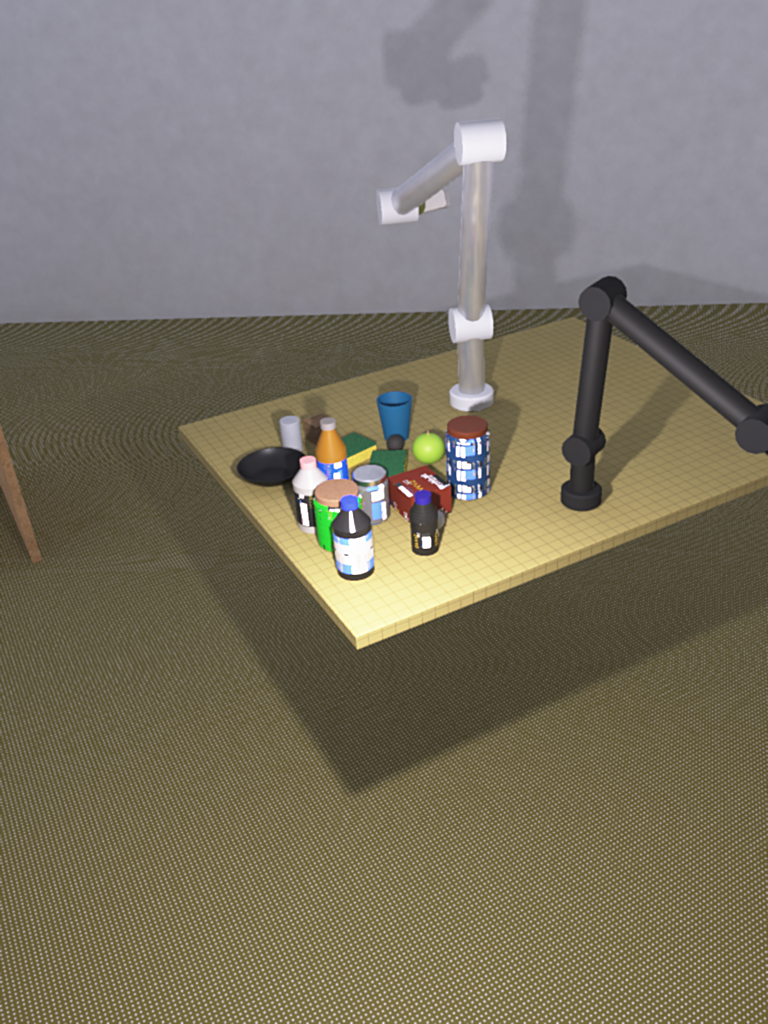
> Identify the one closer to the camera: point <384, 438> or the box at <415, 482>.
The box at <415, 482>
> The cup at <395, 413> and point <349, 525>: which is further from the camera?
The cup at <395, 413>
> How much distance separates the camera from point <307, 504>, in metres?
Approximately 1.81 m
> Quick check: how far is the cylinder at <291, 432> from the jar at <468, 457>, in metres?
Approximately 0.44 m
